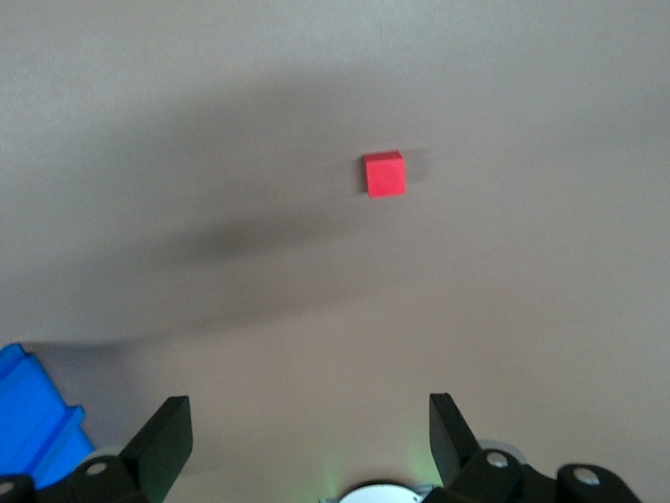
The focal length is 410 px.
(1) What planar move lines the claw up with the red cube located at [384, 167], no forward motion, in mm?
Solution: 57mm right and 114mm up.
(2) The red cube located at [384, 167]: how far in front of the fingers, along the direction the hand points, in mm?
Solution: Roughly 232mm.
